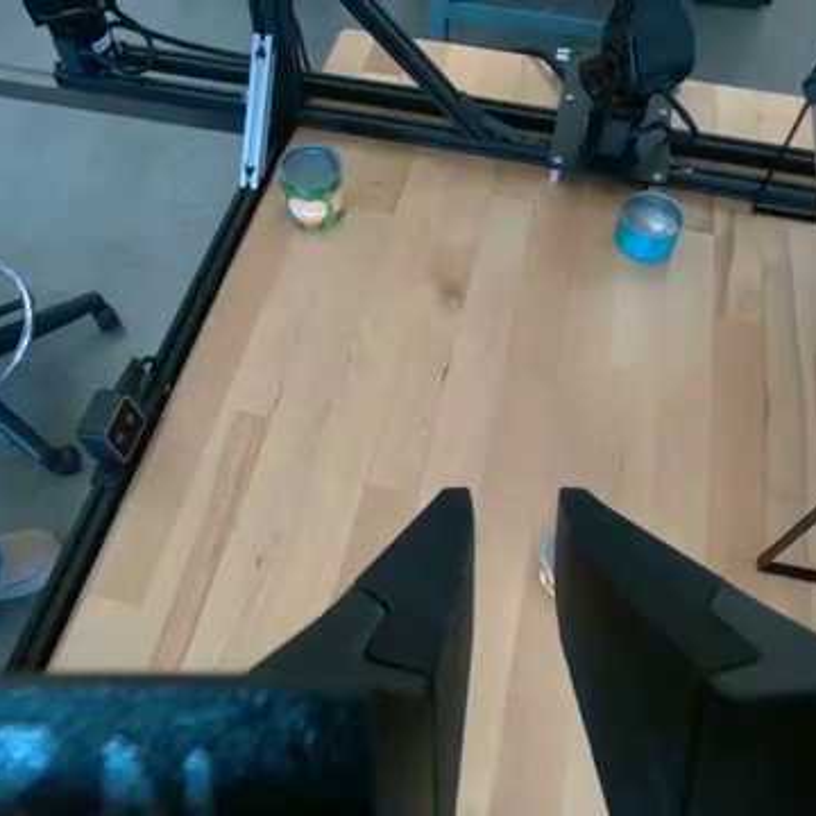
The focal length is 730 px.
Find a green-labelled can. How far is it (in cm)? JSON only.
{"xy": [311, 162], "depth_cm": 72.3}
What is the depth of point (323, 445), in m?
0.631
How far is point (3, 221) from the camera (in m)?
1.813
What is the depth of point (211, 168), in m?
1.919
